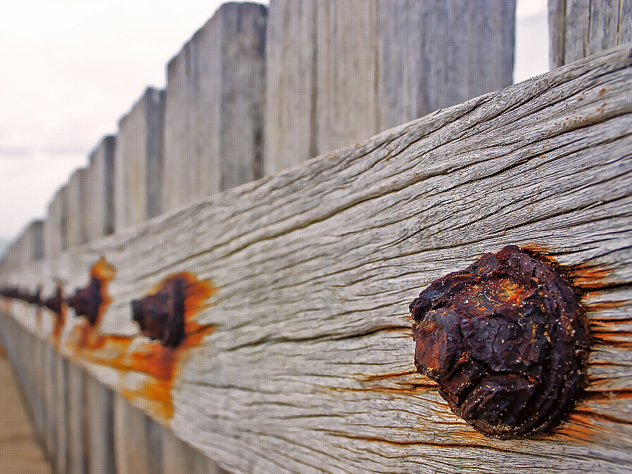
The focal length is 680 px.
What's the depth to the vertical fence post seen at (x=137, y=162)? -> ~83.3 cm
